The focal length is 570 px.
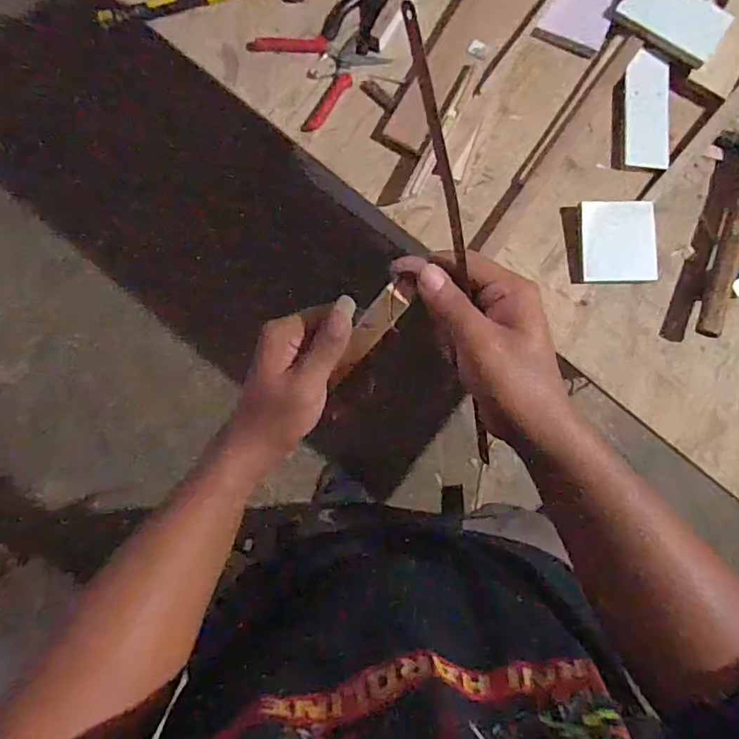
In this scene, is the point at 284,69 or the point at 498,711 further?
the point at 284,69

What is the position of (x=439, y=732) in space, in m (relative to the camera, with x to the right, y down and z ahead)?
(0.036, 0.177, 0.298)

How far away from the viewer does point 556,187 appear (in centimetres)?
74.3

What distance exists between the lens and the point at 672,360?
73.1 cm

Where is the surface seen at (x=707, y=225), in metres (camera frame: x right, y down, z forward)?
(0.469, -0.202, 0.732)

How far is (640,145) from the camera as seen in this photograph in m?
0.736

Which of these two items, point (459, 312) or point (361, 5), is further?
point (361, 5)

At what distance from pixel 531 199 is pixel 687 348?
0.953ft

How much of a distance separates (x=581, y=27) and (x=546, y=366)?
66.8 cm

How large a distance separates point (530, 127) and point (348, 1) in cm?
31.5

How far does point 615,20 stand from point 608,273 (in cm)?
37.0

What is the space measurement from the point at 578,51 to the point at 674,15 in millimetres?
140

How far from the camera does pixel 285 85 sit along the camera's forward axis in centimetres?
76.3

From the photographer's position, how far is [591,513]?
371mm

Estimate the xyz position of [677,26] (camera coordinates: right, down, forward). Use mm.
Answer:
(439, -489, 726)

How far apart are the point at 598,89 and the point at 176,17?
1.974 ft

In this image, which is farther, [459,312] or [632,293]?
[632,293]

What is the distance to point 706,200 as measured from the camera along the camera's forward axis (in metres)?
0.738

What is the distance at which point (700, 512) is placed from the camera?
72.0 centimetres

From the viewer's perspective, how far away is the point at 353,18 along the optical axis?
0.758 m

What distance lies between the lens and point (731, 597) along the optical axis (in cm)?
36.2
